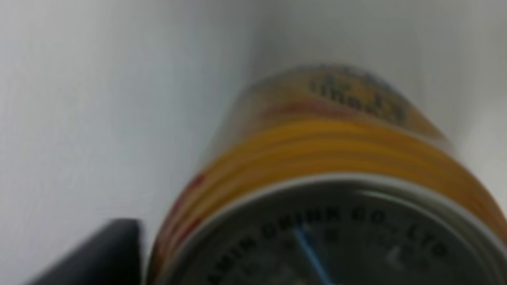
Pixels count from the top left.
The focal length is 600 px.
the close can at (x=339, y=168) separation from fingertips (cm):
4.0
